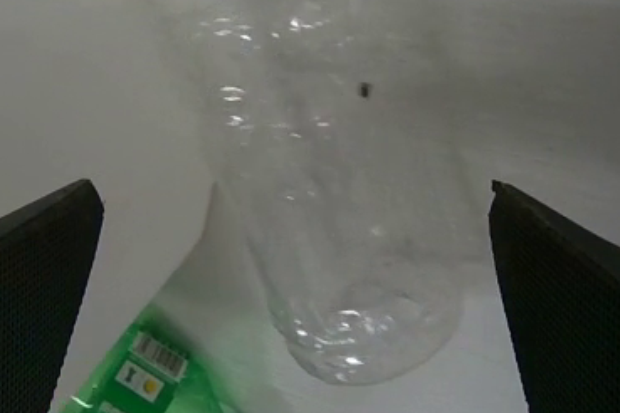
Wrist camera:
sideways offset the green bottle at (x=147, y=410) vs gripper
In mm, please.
It comes to 80 mm to the left.
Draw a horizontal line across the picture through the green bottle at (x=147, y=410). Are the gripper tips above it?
Yes.
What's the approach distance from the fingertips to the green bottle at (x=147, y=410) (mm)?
Approx. 11 mm.
